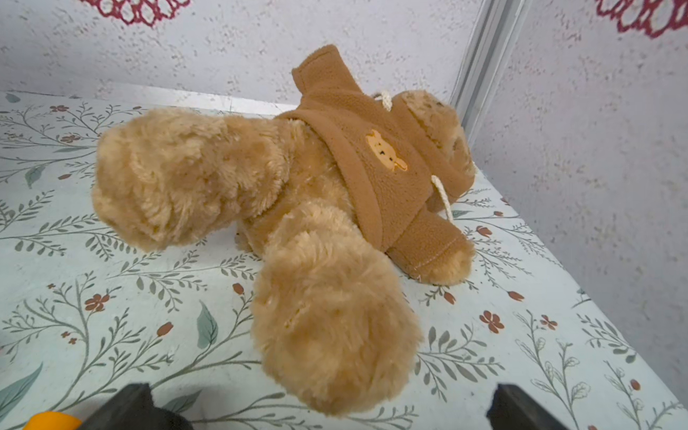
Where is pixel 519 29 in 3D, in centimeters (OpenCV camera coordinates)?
(22.5, -22.4, 46.7)

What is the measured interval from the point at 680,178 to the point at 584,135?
0.10 metres

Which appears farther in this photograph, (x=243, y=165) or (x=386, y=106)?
(x=386, y=106)

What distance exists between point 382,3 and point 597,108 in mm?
276

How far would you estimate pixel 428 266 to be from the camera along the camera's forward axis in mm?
264

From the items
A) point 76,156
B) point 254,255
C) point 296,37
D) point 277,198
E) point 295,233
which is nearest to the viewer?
point 295,233

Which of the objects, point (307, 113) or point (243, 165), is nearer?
point (243, 165)

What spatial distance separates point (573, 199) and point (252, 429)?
0.37m

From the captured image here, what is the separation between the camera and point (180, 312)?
21.9 centimetres

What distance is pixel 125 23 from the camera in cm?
41.7

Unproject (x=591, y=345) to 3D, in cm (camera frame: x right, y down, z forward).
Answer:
(17.4, 8.6, 26.4)

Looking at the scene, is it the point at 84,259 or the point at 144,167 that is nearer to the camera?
the point at 144,167

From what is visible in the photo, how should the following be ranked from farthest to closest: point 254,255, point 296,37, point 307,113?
point 296,37 → point 254,255 → point 307,113

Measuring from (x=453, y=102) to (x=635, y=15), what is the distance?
240 mm

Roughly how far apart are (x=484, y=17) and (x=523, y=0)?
50 millimetres

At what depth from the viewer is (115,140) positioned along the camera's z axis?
144mm

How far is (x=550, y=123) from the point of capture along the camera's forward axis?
418 millimetres

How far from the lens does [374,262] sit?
0.14m

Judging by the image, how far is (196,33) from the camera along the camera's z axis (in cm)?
43.9

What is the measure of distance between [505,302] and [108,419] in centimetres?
27.1

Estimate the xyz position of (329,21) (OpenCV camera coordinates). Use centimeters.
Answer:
(-2.1, -23.9, 46.3)

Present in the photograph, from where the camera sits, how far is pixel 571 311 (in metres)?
0.29

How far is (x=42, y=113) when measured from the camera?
0.37 meters
